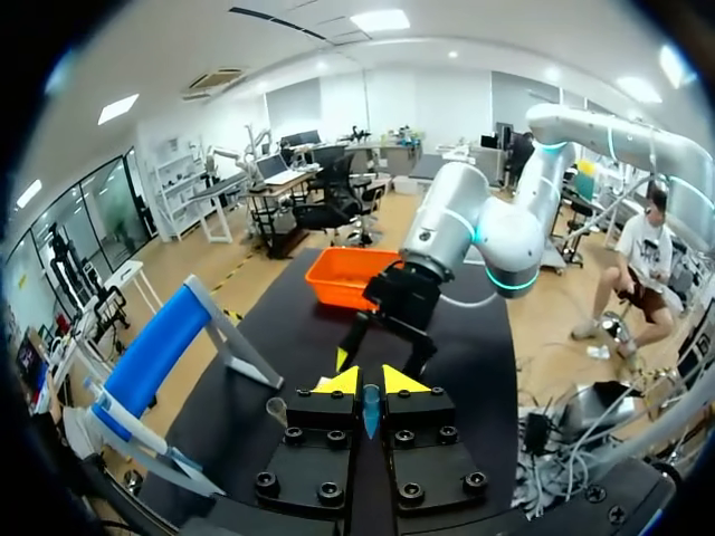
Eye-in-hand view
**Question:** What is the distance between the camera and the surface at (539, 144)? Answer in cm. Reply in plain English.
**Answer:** It's roughly 39.2 cm from the lens.

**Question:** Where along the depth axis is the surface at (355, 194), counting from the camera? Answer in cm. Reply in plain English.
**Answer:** Estimated at 195.5 cm.

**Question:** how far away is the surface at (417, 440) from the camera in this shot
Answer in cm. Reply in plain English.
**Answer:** It's roughly 6.8 cm from the lens.

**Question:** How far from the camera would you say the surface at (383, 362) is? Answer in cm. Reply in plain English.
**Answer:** Roughly 47.1 cm from the viewpoint.

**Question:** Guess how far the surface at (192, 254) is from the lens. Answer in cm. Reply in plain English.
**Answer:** 269.2 cm, roughly.

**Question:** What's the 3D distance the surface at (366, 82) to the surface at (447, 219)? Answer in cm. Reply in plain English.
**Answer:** 530.0 cm

